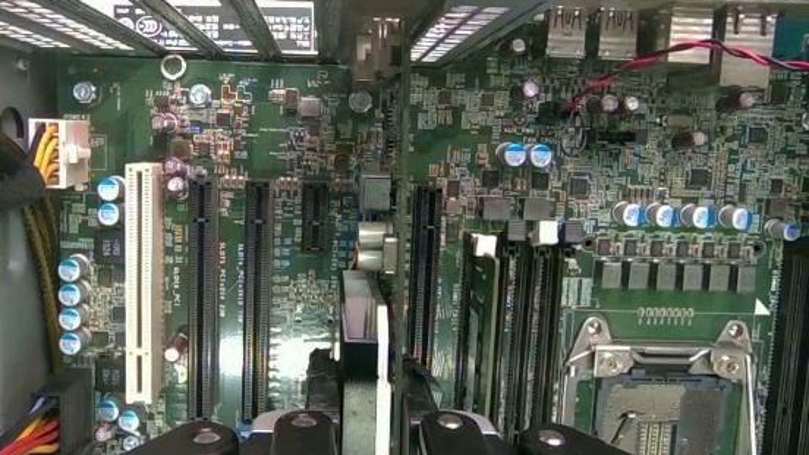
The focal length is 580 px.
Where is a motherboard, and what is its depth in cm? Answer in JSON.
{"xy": [592, 245], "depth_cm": 21.7}
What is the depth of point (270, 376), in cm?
21.9
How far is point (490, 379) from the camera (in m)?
0.22
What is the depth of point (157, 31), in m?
0.17
